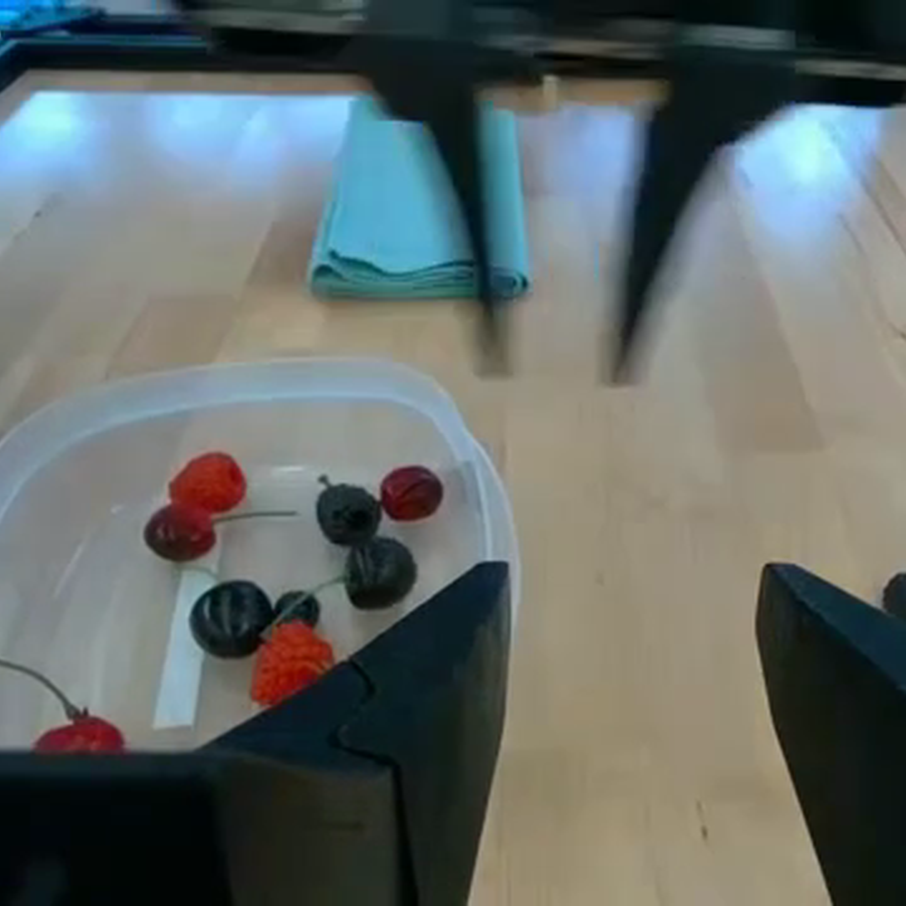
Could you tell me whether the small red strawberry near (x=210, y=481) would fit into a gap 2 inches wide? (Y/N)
Y
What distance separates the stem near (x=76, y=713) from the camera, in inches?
9.8 inches
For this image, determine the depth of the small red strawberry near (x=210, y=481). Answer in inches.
12.0 inches
